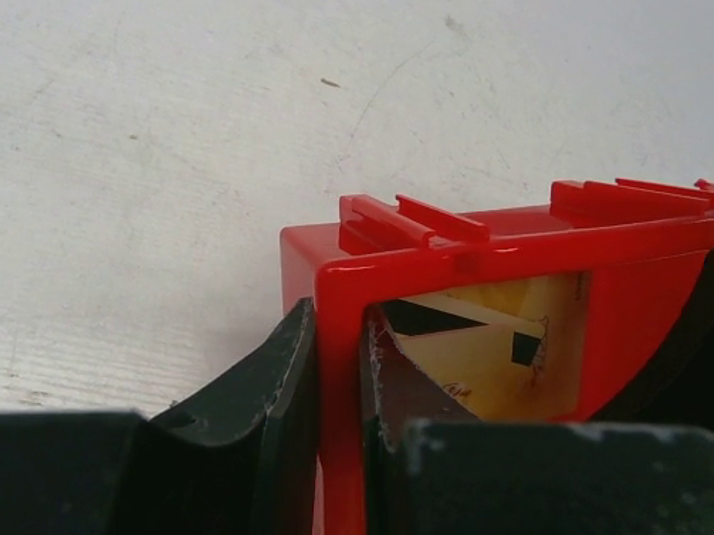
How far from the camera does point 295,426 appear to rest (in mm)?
93

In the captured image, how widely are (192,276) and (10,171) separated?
9.3 centimetres

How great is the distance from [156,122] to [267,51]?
3.40 inches

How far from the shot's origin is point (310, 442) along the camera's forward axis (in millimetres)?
118

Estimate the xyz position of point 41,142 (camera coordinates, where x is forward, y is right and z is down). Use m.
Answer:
(0.258, -0.147, -0.058)

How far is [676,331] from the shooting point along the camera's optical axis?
0.525 feet

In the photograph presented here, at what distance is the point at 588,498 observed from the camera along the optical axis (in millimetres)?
31

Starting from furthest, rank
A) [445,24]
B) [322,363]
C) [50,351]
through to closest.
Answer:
[445,24] > [50,351] > [322,363]

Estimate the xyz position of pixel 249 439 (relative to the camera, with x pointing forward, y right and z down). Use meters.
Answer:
(0.063, -0.012, 0.019)

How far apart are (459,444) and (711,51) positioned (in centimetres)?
66.8

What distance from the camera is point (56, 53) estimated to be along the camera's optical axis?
10.92 inches

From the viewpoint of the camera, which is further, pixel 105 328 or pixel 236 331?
pixel 236 331

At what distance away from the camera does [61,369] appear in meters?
0.228

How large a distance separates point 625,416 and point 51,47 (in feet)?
0.991

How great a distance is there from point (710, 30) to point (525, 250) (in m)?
0.599

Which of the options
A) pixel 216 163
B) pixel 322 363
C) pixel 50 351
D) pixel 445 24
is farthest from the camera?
pixel 445 24

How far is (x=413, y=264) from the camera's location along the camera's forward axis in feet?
0.395

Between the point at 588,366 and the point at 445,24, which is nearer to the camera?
the point at 588,366

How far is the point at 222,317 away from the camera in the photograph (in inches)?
10.29

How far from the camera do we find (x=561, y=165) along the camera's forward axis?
0.396 metres

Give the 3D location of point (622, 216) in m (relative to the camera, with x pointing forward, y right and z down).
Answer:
(0.192, 0.092, -0.018)

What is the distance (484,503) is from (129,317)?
0.240 metres

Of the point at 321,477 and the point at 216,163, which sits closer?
the point at 321,477
